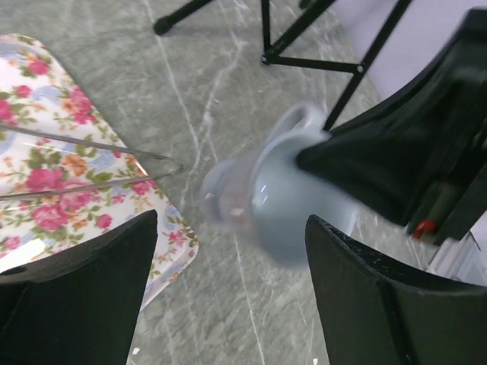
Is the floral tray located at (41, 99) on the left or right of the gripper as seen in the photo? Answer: left
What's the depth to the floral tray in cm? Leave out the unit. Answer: 30.5
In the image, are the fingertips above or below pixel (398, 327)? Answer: above
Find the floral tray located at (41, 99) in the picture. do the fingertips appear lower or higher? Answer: lower
